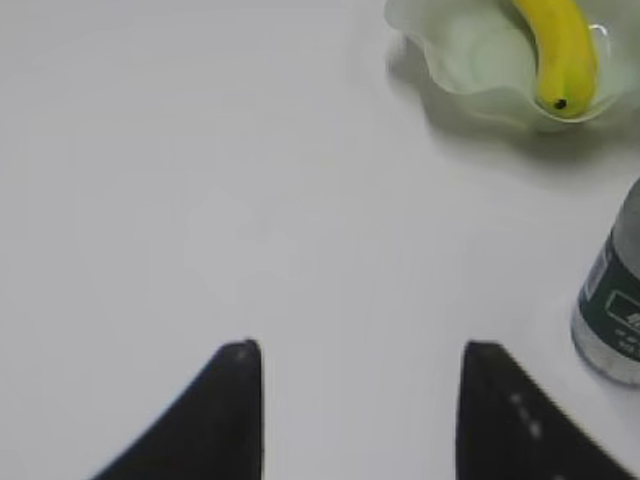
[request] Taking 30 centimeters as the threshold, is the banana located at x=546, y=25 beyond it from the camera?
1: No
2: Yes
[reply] 2
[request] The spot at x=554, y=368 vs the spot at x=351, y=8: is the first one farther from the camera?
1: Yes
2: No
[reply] 2
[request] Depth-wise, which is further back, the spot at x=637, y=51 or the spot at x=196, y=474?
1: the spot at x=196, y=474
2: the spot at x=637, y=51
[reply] 2
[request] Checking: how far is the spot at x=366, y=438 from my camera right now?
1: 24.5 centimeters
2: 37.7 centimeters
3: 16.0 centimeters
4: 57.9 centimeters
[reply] 2
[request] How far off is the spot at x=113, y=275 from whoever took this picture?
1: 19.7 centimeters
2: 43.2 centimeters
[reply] 2
